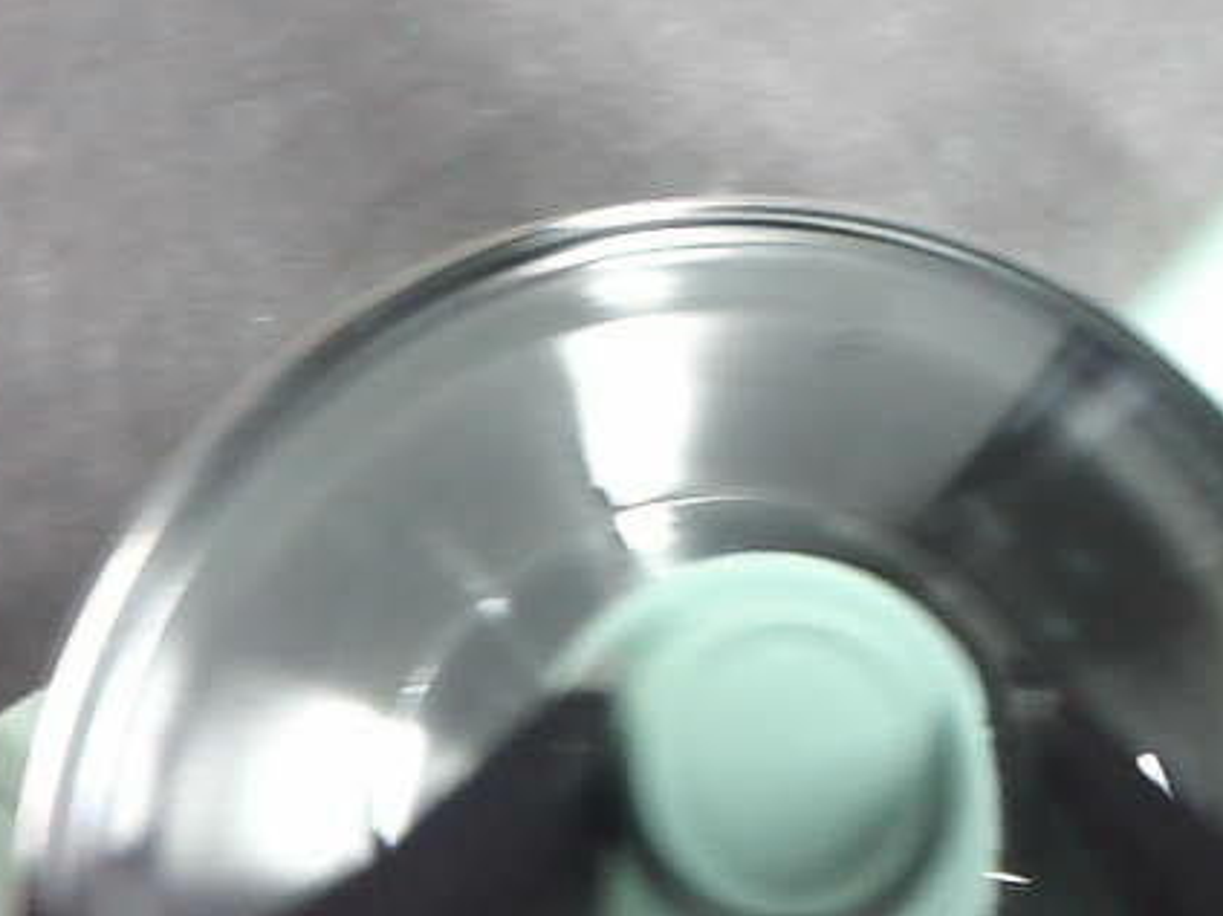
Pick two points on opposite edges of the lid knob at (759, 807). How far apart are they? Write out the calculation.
Physical span ≈ 3.3 cm
Edges: (626, 794), (1003, 833)
Span in the image = √((1003 − 626)² + (833 − 794)²) = 379 px
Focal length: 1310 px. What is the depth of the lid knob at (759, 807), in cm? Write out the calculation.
Depth = focal length × physical span ÷ span in the image = 1310 × 3.3 ÷ 379 = 11.4 cm
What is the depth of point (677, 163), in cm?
34.8
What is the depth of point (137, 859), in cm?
15.1
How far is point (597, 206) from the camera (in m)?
0.341
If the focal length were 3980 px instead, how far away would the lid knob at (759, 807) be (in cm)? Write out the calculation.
Depth = focal length × physical span ÷ span in the image = 3980 × 3.3 ÷ 379 = 34.7 cm
